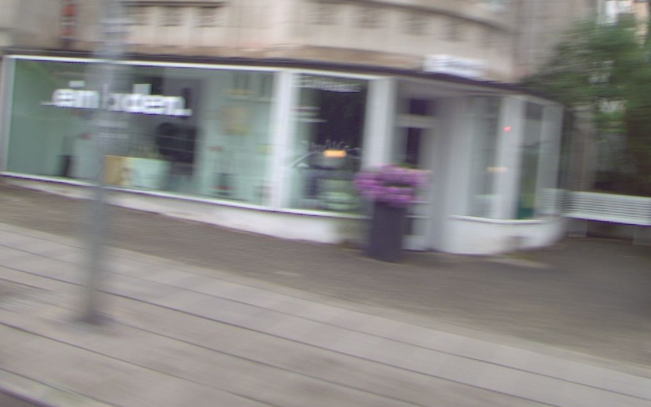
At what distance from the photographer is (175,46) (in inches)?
439

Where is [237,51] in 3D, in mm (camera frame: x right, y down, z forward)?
(-1373, -2316, 10635)

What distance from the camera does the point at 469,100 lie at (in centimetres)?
988

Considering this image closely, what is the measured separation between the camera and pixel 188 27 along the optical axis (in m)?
10.9

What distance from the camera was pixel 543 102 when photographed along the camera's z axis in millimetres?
10012

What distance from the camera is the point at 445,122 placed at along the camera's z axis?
34.0 ft

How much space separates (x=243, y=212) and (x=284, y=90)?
5.51 ft

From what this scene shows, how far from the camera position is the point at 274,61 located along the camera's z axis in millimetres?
9833

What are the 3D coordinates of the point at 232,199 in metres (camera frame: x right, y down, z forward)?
(-1.37, -0.06, 10.18)

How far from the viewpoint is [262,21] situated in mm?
10478

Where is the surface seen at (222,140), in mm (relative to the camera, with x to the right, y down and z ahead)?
(-1594, -947, 10612)

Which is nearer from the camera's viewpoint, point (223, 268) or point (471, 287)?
point (223, 268)

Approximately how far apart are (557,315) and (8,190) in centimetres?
852

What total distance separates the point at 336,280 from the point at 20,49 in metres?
7.13

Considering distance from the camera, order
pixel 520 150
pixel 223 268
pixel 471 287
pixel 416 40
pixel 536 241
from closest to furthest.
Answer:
pixel 223 268 < pixel 471 287 < pixel 416 40 < pixel 536 241 < pixel 520 150

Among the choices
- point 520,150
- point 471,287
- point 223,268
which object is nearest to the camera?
point 223,268

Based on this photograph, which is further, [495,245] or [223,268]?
[495,245]

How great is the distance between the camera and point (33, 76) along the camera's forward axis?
11211 millimetres

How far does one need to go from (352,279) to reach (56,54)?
7.32m

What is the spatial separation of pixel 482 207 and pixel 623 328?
4.17 m

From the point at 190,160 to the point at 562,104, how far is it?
7424mm

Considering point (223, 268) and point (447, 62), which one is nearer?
point (223, 268)

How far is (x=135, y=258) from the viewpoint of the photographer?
7104 mm
